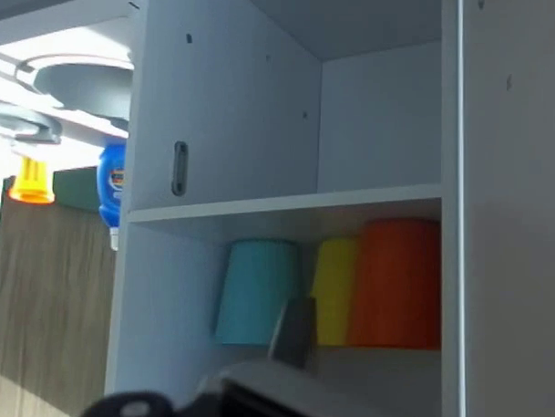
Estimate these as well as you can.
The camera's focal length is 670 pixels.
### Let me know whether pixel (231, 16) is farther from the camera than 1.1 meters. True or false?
False.

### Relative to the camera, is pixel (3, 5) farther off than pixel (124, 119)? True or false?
False.

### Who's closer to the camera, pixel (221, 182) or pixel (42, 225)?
The nearer one is pixel (221, 182).

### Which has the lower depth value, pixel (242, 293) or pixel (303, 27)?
Pixel (242, 293) is closer to the camera.

